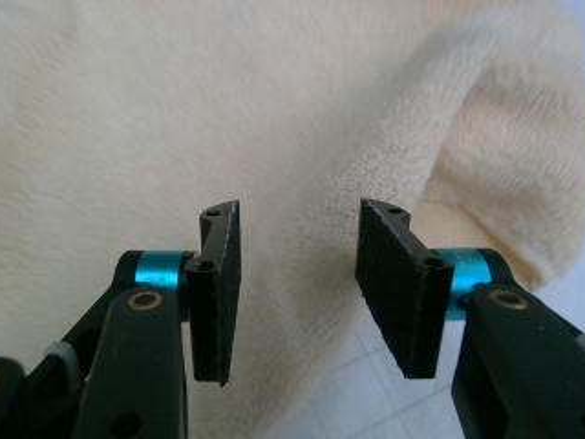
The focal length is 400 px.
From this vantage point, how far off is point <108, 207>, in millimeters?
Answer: I'd estimate 156 mm.
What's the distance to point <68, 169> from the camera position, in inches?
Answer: 6.4 in, roughly.
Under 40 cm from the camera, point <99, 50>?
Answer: Yep.
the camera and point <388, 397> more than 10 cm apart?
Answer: Yep.
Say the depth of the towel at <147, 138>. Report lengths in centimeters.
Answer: Depth: 17.6 cm.
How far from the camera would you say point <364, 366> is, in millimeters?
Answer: The camera is 139 mm from point <364, 366>.
